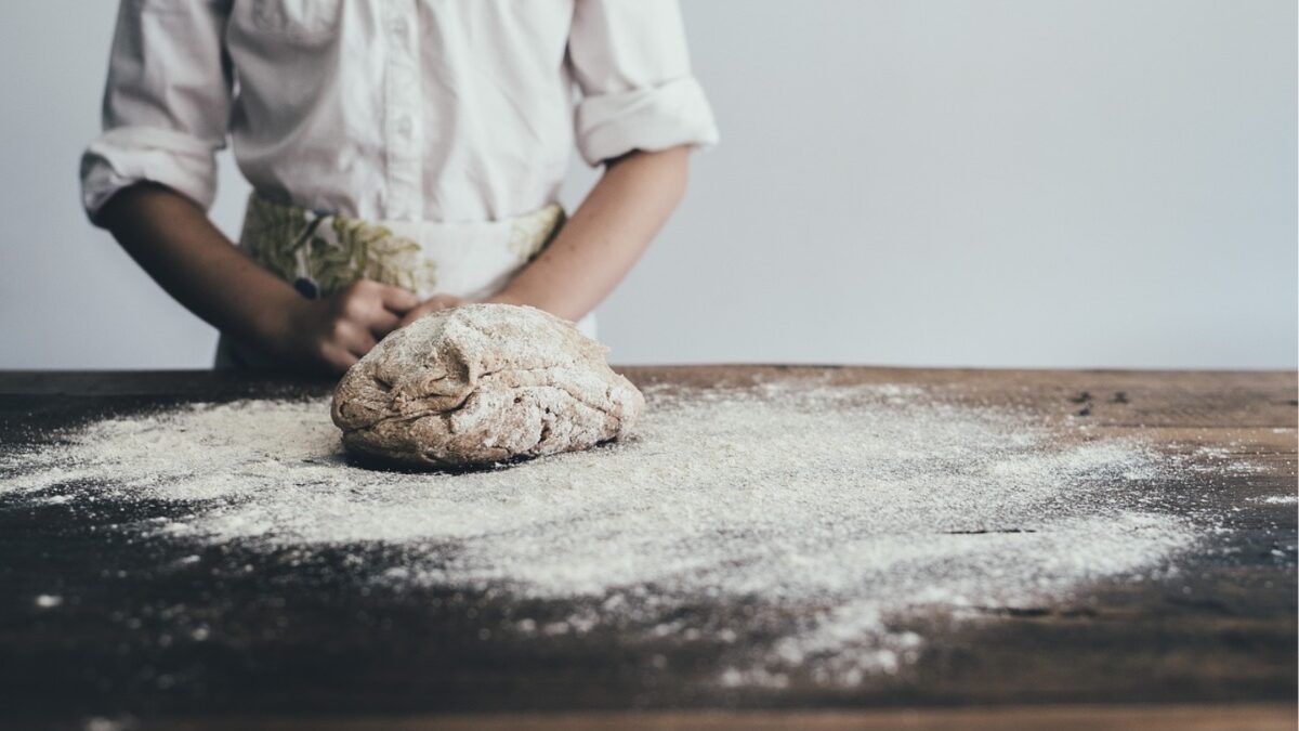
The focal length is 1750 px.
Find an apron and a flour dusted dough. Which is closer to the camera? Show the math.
Apron: pixel (388, 257), depth ≈ 167.7 cm
Flour dusted dough: pixel (483, 390), depth ≈ 129.3 cm
Depths: 129.3 < 167.7
Closer: flour dusted dough
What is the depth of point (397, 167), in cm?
167.8
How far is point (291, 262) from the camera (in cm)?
169.5
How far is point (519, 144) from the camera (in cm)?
172.1
